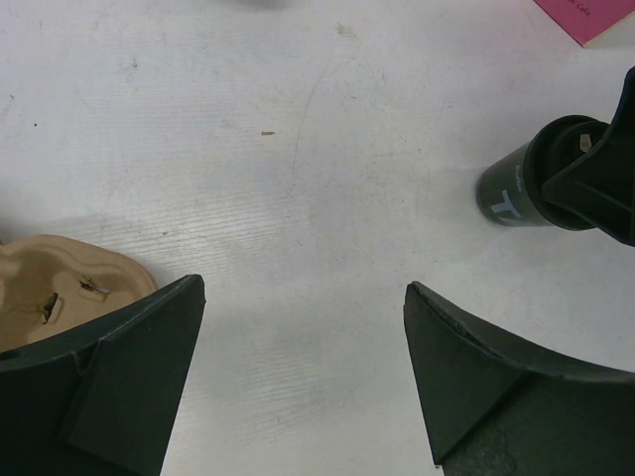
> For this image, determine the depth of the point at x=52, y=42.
That's 31.5cm.
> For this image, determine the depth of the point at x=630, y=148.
That's 21.7cm.
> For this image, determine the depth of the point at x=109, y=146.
That's 31.7cm.
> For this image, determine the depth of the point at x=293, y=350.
That's 33.3cm.
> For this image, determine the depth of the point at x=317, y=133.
That's 35.7cm.
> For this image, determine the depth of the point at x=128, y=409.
That's 9.2cm.
